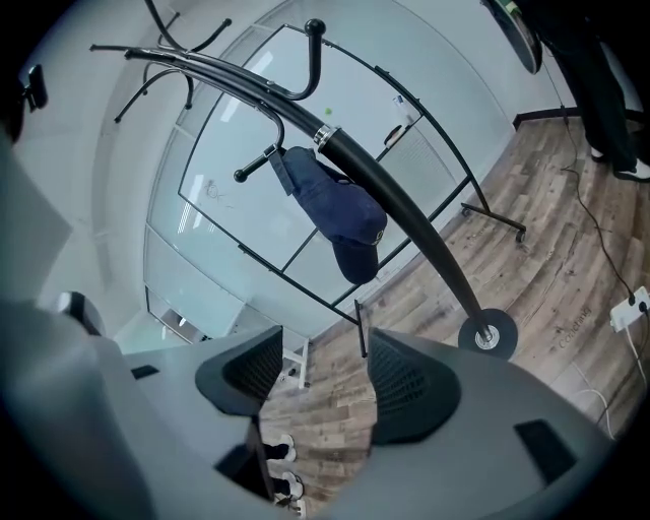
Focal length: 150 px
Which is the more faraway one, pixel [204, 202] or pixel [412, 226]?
Pixel [204, 202]
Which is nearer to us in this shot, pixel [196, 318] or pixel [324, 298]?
Pixel [324, 298]
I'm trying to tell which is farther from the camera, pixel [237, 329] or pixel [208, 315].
Pixel [208, 315]
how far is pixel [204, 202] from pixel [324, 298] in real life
~1.15 m
